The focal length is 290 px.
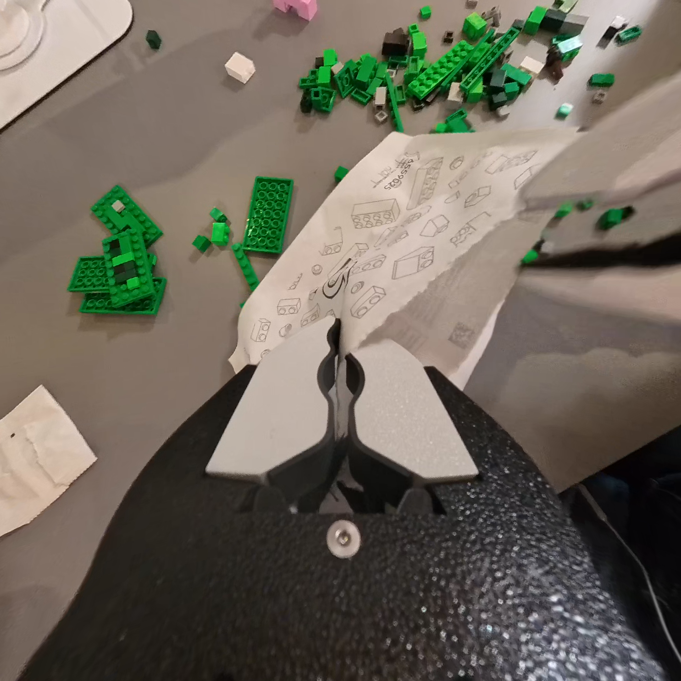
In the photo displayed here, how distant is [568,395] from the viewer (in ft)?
0.654

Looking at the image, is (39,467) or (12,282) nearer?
(39,467)

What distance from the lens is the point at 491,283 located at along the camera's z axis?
0.391 feet

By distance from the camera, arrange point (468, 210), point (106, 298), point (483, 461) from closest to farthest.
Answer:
1. point (483, 461)
2. point (468, 210)
3. point (106, 298)

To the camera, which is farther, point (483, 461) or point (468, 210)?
point (468, 210)

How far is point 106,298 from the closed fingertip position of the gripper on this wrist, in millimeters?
212

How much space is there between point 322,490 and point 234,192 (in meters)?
0.249

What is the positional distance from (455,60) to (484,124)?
0.059 metres

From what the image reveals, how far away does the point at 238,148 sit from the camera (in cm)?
24.9

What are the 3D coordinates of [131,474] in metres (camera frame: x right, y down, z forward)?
(-0.159, 0.102, 0.217)

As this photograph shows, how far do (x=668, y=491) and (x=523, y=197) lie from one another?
1.232ft

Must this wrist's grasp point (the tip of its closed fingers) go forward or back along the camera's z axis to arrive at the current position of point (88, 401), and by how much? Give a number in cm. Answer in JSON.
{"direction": "forward", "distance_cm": 8.4}

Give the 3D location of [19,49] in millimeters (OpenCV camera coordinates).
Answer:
(-306, -278, 273)

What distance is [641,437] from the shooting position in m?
0.192

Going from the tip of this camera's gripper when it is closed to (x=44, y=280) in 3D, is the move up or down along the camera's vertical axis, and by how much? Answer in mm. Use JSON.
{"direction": "up", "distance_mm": 42}

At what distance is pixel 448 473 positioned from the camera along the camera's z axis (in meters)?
0.064

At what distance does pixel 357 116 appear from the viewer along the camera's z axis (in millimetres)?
244

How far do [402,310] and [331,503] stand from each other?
155mm

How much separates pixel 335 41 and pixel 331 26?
1.7 centimetres

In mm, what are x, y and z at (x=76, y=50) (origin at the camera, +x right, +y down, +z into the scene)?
(-253, -277, 273)

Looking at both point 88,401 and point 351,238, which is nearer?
point 351,238

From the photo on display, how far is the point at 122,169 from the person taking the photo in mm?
256

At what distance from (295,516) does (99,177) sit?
0.342m

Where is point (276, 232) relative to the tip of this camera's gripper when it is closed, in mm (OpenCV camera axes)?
(-51, -77, 84)

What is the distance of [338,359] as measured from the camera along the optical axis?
0.129 m

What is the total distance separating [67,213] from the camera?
0.833 feet

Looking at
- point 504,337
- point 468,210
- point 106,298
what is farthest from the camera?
point 106,298
